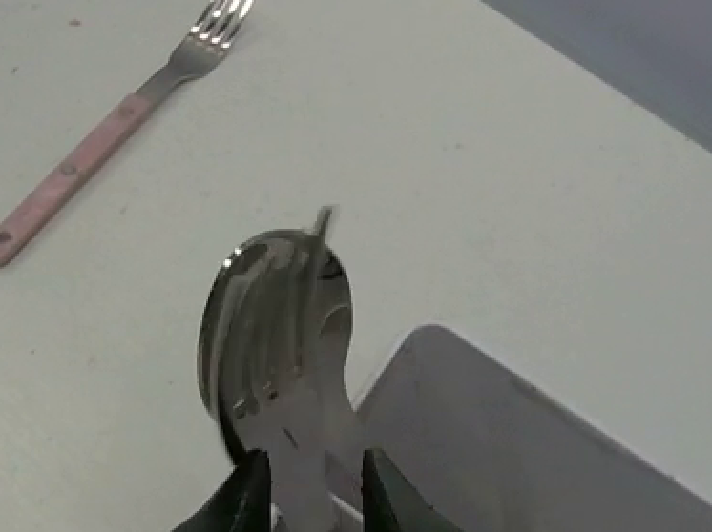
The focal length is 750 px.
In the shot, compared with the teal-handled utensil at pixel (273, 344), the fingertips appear lower.
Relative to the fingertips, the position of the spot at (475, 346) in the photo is higher.
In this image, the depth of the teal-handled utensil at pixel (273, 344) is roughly 144 mm.
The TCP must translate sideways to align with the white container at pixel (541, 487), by 60 mm right.
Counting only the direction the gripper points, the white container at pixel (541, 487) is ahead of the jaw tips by 22 mm.
